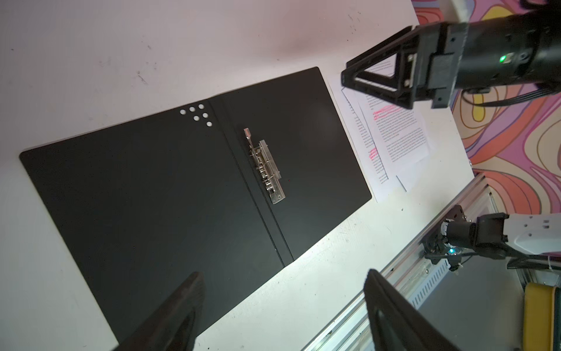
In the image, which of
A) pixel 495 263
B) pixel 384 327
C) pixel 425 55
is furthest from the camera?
pixel 495 263

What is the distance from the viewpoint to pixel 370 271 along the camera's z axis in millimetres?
92

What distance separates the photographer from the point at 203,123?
323mm

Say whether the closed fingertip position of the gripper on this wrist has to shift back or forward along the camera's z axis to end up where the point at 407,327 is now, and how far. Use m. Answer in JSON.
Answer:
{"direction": "back", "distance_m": 0.030}

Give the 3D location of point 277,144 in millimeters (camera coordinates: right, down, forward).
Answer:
(-7, -52, 373)

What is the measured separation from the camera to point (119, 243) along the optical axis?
0.261 m

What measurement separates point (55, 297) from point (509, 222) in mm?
766

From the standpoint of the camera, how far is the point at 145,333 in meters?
0.060

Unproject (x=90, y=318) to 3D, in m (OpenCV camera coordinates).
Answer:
(-0.238, 0.169, 0.242)

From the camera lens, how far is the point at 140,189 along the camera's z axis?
278 millimetres

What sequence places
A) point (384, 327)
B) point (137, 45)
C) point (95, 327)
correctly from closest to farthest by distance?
point (384, 327)
point (95, 327)
point (137, 45)

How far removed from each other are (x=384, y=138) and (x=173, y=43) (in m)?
0.485

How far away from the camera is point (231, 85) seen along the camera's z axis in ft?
1.154

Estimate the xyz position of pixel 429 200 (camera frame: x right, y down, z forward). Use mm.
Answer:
(406, 70, 536)

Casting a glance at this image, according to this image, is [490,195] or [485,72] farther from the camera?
[490,195]

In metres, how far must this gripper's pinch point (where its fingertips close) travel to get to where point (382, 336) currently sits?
0.046

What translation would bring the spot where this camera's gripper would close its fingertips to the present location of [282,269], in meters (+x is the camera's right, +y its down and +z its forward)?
(0.002, 0.108, 0.252)

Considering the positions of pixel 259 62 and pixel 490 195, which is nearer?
pixel 259 62

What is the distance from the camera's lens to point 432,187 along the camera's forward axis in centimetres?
55.0

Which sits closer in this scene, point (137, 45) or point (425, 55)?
point (425, 55)

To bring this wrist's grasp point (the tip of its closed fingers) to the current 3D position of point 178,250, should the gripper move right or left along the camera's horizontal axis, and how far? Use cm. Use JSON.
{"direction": "left", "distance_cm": 15.1}

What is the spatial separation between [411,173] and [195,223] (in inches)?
20.90

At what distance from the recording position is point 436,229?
0.521m

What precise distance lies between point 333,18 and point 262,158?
38.2cm

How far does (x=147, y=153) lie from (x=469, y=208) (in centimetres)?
86.1

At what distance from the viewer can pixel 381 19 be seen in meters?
0.547

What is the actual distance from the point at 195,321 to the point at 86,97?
1.093ft
